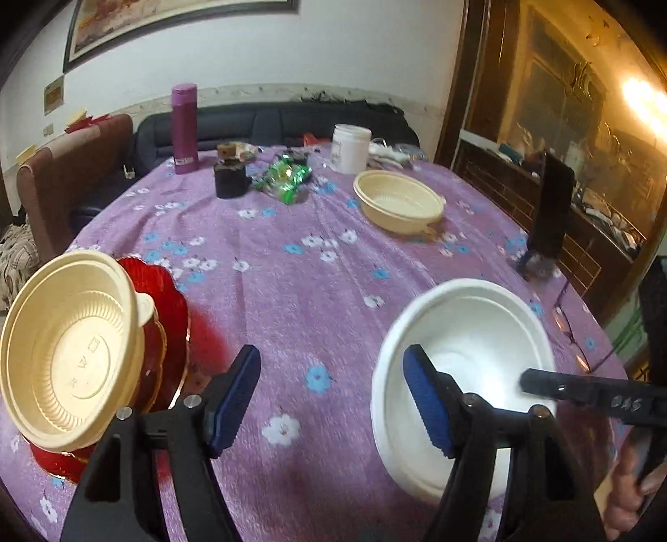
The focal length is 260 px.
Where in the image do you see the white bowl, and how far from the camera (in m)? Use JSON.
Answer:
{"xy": [471, 359], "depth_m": 0.177}

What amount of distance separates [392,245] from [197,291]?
9.88 inches

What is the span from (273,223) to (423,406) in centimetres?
32.1

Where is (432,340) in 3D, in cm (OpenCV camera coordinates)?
(7.3, 4.3, 17.3)

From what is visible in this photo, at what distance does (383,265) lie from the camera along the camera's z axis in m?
0.309

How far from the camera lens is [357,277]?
0.947 ft

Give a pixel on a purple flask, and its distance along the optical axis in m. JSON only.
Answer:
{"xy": [184, 125], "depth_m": 0.426}

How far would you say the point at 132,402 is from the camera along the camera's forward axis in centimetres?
10.1

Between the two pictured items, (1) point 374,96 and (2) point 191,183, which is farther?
(1) point 374,96

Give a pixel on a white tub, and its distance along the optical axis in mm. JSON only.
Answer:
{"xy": [350, 148], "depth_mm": 503}

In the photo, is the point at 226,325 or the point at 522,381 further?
the point at 226,325

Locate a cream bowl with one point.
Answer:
(71, 359)

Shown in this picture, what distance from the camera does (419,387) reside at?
92mm

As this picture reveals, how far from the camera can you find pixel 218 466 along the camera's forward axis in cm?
12.2

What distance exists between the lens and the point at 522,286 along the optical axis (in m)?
0.292

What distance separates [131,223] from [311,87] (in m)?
1.594

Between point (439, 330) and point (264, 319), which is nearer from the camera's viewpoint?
point (439, 330)

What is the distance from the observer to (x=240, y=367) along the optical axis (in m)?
0.093

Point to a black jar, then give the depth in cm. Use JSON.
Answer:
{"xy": [229, 179], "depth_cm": 38.7}

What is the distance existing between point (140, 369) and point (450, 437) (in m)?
0.154

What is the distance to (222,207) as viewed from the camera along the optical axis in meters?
0.374

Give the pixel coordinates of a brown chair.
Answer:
[71, 179]

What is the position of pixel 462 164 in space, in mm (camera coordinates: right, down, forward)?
(804, -724, 1325)
